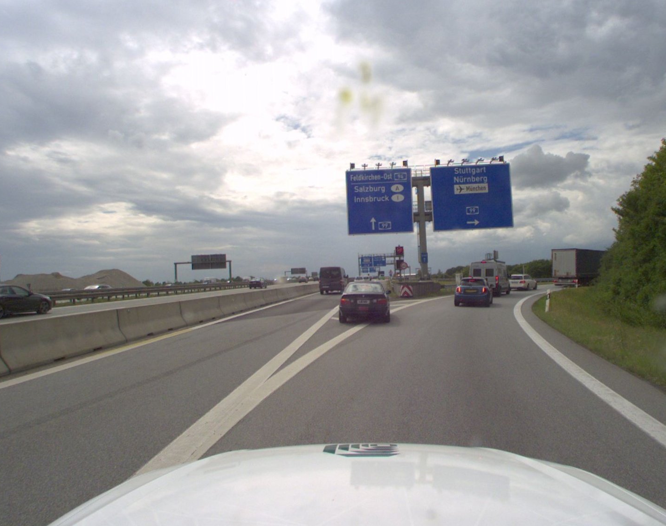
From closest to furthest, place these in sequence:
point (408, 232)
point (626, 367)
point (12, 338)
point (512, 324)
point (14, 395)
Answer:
point (14, 395) → point (626, 367) → point (12, 338) → point (512, 324) → point (408, 232)

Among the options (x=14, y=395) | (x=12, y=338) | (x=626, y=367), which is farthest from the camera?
(x=12, y=338)

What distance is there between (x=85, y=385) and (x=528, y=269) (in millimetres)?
71393

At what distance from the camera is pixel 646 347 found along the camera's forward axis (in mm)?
8480

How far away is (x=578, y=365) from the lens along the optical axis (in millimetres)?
7256

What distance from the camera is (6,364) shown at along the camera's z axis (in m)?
7.70

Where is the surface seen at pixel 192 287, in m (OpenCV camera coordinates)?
(-14.83, 2.61, 48.89)

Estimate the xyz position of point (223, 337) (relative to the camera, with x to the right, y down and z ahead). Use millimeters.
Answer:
(-2787, 1889, 11756)

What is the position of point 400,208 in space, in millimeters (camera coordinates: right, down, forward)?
(5945, -4681, 39340)

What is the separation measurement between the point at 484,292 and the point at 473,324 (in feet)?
27.2

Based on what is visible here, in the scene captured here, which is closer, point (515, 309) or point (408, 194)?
point (515, 309)

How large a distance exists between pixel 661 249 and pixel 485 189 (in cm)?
2443

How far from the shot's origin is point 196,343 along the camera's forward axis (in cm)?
1075

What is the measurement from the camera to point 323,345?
32.4ft

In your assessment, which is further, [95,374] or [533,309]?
[533,309]

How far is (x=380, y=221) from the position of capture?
3944 centimetres

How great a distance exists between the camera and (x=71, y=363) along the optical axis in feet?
28.2

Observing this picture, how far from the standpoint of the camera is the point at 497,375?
6.61 metres

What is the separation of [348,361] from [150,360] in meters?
3.73

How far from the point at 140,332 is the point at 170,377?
5.38 m

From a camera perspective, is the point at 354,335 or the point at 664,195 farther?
the point at 664,195

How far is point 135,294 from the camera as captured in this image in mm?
37021

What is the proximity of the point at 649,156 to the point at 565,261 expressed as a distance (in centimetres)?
2935
